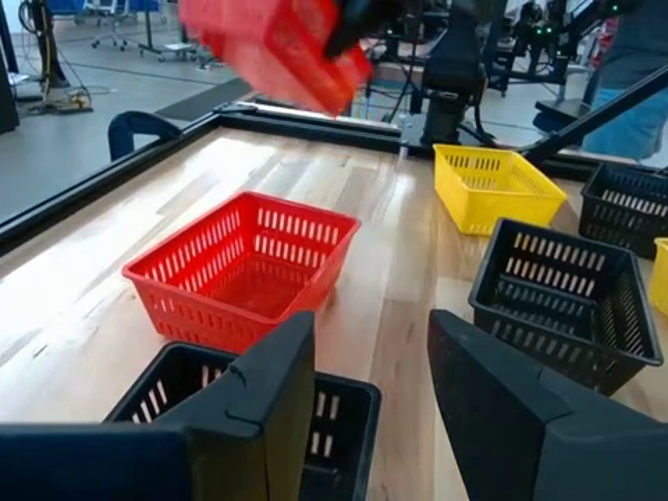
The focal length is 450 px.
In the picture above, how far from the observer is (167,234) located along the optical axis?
0.438m

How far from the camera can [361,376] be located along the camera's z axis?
301 mm

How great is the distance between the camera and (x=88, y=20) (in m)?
4.946

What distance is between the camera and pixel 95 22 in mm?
4978

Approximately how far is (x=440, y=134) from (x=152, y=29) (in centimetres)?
540.0

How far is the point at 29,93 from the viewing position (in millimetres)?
3610

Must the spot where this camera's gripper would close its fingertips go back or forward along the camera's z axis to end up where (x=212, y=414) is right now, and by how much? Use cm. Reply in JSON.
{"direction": "back", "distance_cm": 5.0}

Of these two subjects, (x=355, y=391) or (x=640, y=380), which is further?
(x=640, y=380)

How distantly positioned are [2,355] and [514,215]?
18.25 inches

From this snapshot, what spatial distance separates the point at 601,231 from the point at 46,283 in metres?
0.560

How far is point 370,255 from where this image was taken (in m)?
0.440

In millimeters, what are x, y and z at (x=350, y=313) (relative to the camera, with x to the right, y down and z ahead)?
(13, 50, 358)

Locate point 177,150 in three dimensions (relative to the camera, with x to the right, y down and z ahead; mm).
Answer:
(-222, -141, 642)

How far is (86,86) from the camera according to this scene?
3.836 meters

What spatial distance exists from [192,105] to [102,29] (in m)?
2.420

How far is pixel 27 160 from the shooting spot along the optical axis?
2855 millimetres

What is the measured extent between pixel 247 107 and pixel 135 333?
580mm

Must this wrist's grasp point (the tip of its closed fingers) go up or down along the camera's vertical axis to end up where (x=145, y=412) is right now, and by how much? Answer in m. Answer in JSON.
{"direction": "down", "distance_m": 0.057}

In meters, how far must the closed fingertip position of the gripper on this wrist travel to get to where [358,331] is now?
0.235

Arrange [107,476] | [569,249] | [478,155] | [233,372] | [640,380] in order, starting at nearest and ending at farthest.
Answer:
[107,476], [233,372], [640,380], [569,249], [478,155]

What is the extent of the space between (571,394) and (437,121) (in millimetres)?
695

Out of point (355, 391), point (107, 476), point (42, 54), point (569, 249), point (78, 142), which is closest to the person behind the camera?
point (107, 476)

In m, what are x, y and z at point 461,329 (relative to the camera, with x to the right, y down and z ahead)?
(0.026, 0.016, 0.092)

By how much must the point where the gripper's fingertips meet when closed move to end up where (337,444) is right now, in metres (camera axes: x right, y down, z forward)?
(-0.009, 0.081, 0.123)

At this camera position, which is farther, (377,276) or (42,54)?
(42,54)

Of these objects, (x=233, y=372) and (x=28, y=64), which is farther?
(x=28, y=64)

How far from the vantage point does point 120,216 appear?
460mm
